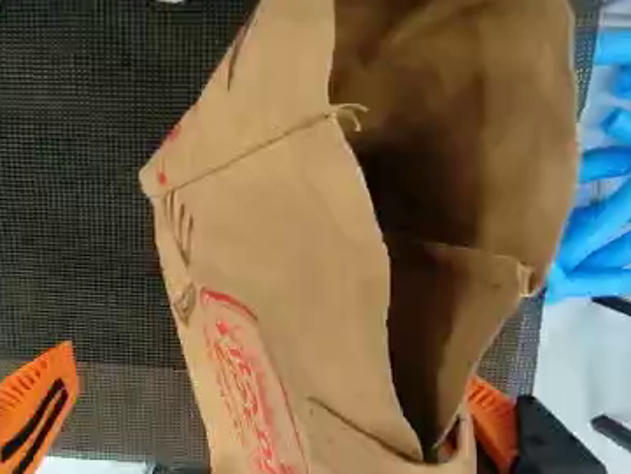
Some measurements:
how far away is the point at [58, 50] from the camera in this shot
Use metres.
0.345 m
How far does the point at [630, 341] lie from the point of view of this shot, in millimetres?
1173 mm
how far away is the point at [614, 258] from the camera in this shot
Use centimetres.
98.3 cm
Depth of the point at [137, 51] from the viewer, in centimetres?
35.3 cm
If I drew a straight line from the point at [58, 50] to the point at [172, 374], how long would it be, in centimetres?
32.4 cm
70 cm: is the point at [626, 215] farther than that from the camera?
yes
